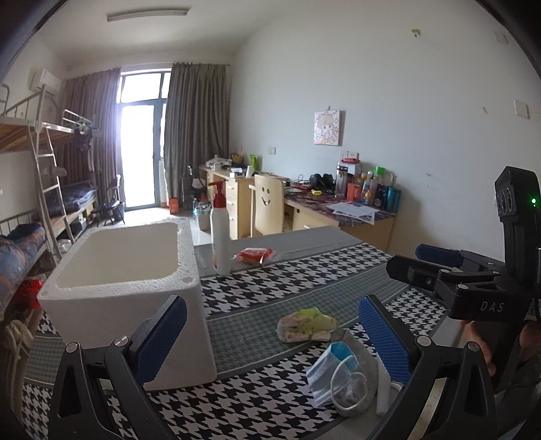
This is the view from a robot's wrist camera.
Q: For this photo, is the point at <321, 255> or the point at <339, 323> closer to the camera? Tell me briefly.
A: The point at <339, 323> is nearer the lens.
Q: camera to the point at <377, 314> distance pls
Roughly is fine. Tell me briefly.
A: Looks like 86 millimetres.
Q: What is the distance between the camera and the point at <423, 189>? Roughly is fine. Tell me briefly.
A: I'd say 947 millimetres.
